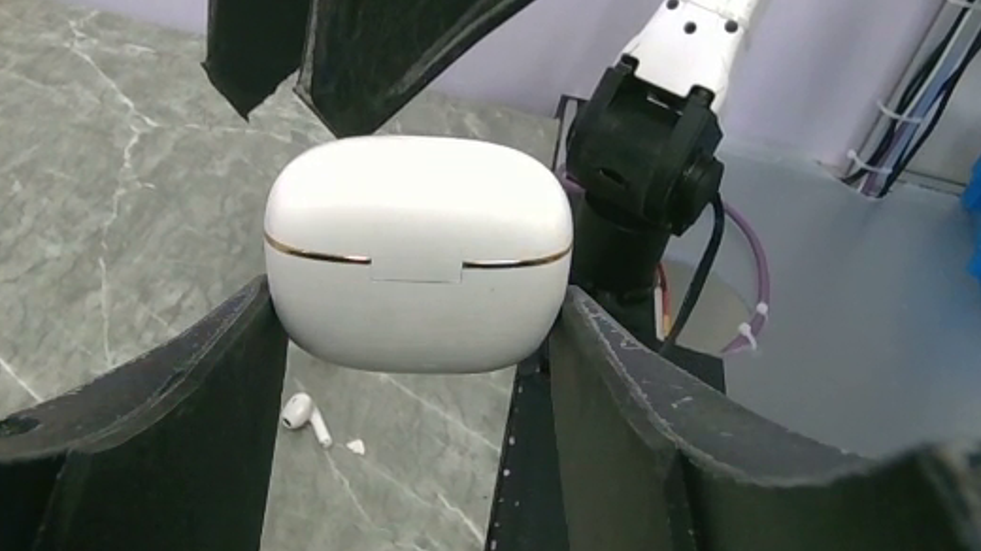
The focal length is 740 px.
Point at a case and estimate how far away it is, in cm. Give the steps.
Location: (419, 255)
Endpoints: (265, 254), (570, 254)
Apparent size = 570 − 265 = 305 px
Real size ≈ 5.1 cm
Depth = focal length × real size / apparent size = 740 × 5.1 / 305 = 12.4 cm
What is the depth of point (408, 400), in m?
0.40
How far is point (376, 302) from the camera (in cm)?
12.3
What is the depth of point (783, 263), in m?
0.57
